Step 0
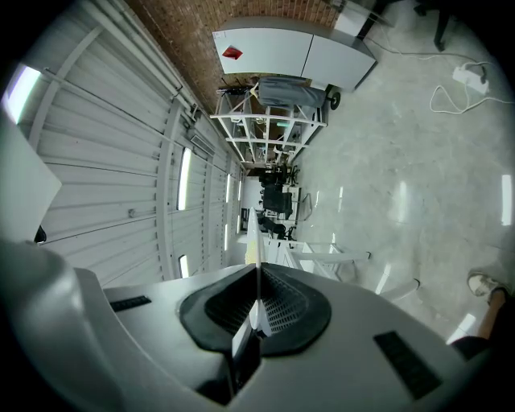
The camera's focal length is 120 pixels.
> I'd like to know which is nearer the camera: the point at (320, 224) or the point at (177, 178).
The point at (320, 224)
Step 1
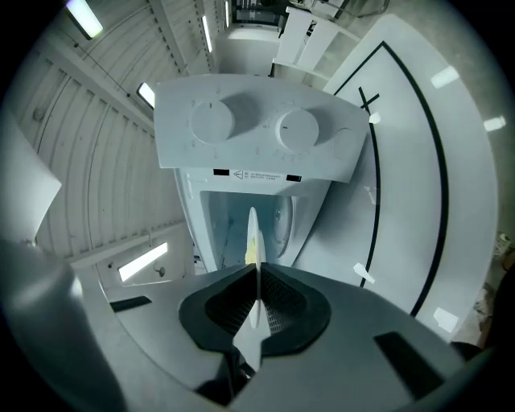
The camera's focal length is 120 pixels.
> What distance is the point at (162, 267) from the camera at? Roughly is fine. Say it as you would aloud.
Eight feet
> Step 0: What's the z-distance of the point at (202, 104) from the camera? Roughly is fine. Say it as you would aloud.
Seven feet
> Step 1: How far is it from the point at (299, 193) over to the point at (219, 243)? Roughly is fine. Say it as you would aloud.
One foot
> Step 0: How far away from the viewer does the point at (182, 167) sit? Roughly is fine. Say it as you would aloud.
Six feet
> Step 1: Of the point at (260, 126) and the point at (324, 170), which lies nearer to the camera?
The point at (260, 126)
